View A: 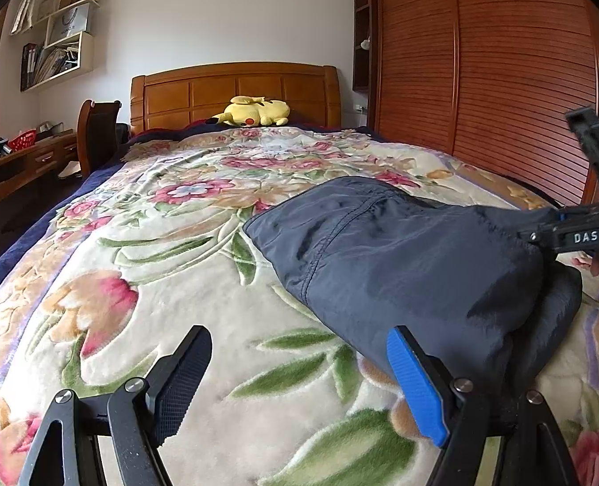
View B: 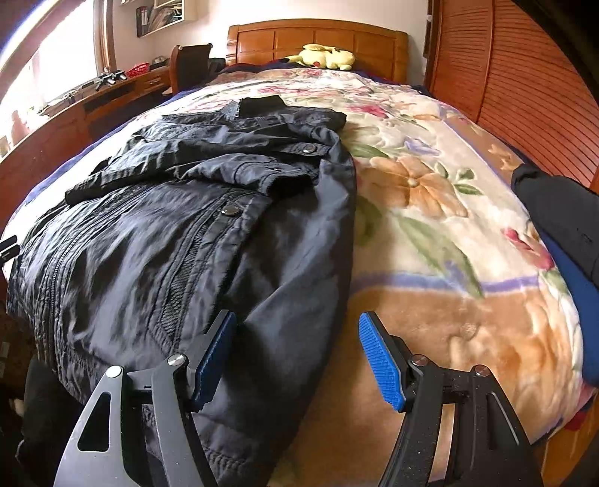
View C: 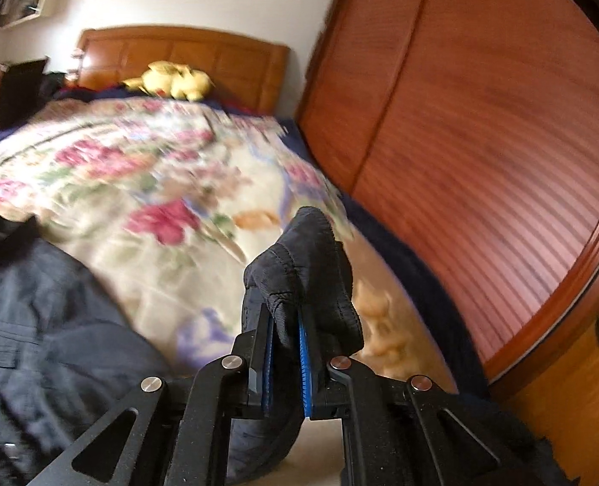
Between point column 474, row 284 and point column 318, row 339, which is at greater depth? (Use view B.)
point column 474, row 284
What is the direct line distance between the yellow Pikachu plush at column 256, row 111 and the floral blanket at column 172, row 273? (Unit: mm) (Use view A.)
1385 millimeters
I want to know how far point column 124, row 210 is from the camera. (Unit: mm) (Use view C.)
378 millimeters
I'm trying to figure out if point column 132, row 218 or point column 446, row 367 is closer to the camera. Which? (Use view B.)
point column 446, row 367
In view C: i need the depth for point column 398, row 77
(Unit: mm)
694 millimeters
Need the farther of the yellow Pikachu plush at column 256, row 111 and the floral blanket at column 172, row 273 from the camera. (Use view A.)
the yellow Pikachu plush
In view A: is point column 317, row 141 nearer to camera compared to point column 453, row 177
no
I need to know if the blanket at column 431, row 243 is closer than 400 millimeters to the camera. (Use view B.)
yes
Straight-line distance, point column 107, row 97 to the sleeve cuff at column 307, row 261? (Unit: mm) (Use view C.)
1447 millimeters
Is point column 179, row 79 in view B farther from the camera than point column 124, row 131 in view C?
yes
